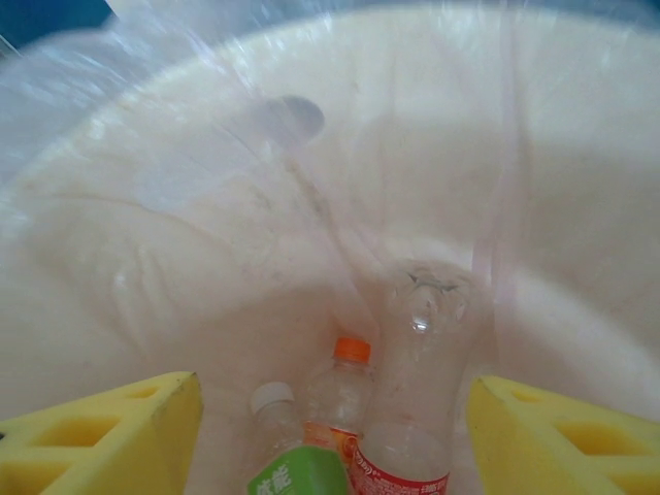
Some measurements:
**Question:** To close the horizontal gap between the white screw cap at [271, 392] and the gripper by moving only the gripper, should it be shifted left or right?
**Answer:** Left.

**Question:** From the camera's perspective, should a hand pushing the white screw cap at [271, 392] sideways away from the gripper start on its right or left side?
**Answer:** Right.

